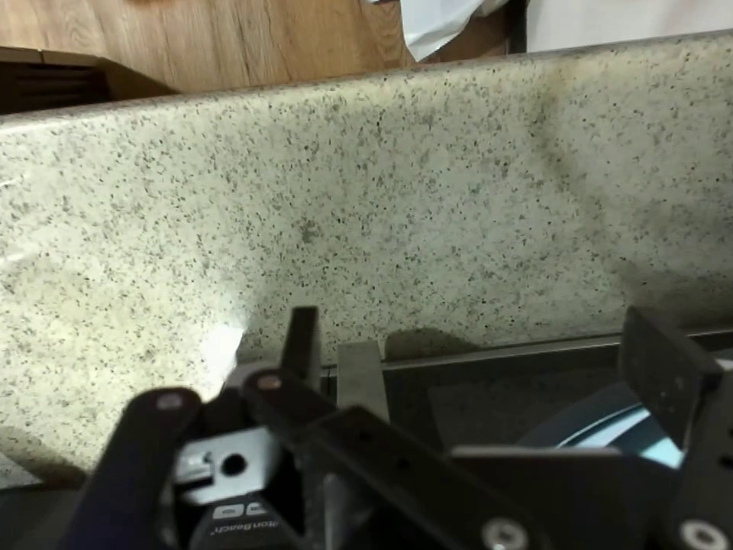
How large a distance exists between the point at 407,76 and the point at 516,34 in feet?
3.07

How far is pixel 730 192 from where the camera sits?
489 mm

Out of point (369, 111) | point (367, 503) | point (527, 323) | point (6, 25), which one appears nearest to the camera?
point (367, 503)

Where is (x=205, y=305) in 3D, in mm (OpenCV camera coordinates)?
(-142, 27, 496)

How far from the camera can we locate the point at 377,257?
19.32 inches

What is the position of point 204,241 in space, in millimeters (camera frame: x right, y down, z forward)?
(-138, -29, 476)

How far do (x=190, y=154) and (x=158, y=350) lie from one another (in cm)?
18.0

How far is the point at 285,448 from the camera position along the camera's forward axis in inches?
4.02

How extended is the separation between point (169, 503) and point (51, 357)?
49.0cm

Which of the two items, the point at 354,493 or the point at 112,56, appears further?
the point at 112,56

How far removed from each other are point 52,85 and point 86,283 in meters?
0.73

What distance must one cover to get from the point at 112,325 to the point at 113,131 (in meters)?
0.17

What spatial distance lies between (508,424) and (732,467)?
323 millimetres

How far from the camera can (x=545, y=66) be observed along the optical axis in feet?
1.46

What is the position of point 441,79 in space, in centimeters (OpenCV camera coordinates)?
(6.0, -15.5, 44.4)

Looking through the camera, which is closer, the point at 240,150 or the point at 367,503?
the point at 367,503

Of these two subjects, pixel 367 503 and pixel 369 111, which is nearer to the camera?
pixel 367 503

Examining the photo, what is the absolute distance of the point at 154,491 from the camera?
8.5 centimetres

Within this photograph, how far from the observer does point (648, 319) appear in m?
0.15

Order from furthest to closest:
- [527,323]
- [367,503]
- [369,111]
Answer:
[527,323] → [369,111] → [367,503]

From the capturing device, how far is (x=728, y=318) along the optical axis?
527 millimetres

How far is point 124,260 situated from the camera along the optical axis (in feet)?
1.56

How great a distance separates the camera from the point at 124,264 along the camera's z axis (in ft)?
1.57
